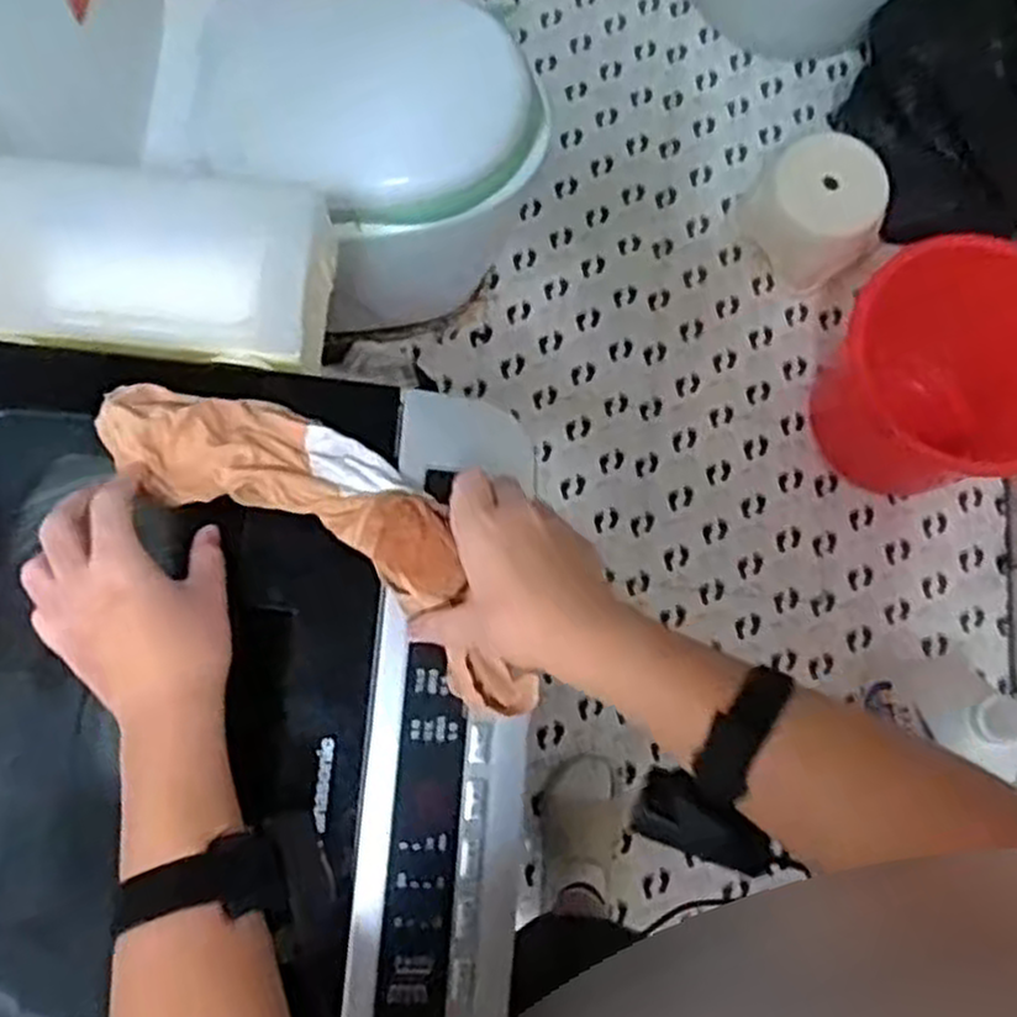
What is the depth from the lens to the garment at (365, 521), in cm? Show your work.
Opposite edges: (108, 392), (539, 680)
Actual size parallel to the image plane ~ 32.4 cm
Size in pixels = sqrt((539 - 108)**2 + (680 - 392)**2) = 518 px
Focal length ~ 900 px
Depth = focal length * actual size / size in pixels = 900 * 32.4 / 518 = 56.3 cm
